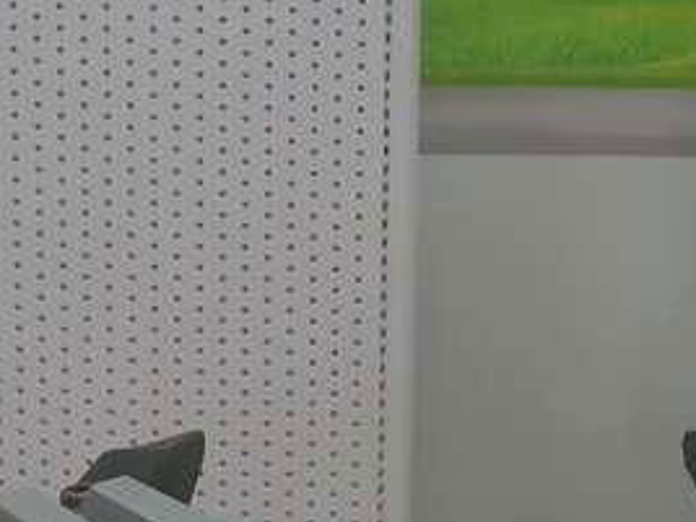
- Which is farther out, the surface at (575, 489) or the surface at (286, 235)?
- the surface at (575, 489)
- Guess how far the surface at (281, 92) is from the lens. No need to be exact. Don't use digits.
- thirty inches
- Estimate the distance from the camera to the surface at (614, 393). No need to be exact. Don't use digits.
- fifty-two inches
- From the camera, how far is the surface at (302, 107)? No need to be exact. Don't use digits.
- thirty inches
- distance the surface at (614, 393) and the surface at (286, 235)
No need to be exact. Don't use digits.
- twenty-eight inches
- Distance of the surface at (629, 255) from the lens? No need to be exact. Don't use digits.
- fifty-one inches
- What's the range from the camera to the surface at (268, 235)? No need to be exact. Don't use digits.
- thirty inches
